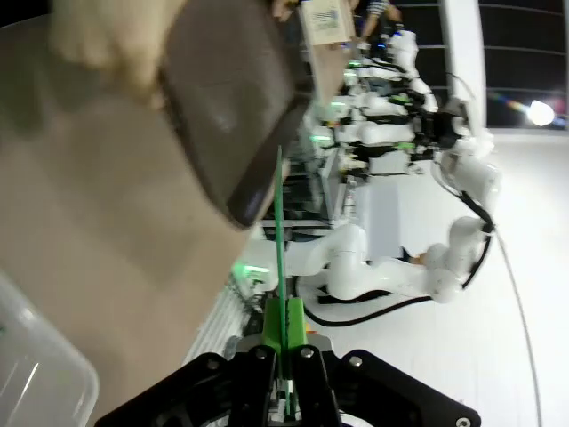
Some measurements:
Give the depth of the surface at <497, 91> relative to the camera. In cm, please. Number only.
454.2
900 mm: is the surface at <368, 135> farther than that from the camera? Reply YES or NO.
YES
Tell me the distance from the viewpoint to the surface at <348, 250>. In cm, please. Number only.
96.1
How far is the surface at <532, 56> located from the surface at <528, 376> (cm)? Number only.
511.9
